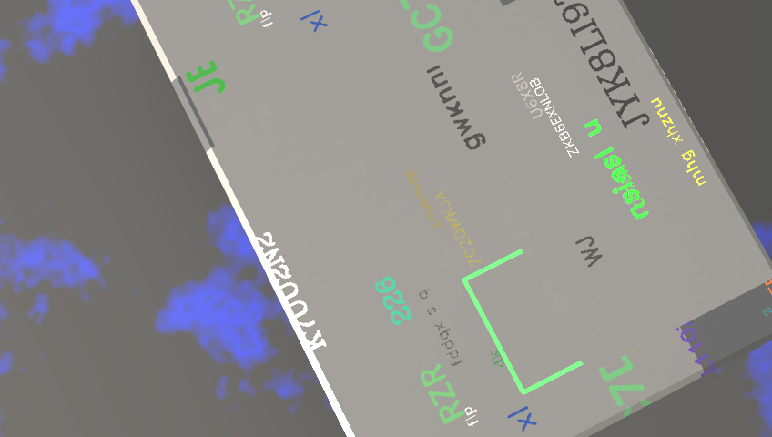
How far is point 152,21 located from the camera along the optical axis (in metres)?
0.157

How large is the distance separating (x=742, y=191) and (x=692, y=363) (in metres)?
0.340

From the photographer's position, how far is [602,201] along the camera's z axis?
153 millimetres

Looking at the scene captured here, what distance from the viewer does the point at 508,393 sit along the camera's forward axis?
0.148 m

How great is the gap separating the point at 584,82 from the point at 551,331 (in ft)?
0.099

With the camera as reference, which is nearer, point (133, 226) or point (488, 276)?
point (488, 276)

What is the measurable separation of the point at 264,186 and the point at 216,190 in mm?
324

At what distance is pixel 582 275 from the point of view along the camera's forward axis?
0.151 metres

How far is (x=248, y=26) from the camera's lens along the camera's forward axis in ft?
0.514

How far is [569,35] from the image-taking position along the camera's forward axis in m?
0.157

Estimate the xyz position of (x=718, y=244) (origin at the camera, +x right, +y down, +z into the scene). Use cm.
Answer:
(3.9, 0.3, 15.2)

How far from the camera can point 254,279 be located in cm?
46.7

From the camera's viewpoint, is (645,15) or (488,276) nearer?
(488,276)

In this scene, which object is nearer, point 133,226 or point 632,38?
point 632,38

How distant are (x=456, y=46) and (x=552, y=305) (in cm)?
3.3

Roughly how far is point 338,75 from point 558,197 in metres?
0.030

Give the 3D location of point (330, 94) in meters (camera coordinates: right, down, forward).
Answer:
(-0.007, -0.015, 0.155)

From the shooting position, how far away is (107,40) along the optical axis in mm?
484

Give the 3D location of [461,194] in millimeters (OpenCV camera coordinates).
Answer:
(9, -3, 153)

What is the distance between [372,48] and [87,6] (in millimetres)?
352

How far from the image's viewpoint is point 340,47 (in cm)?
15.6
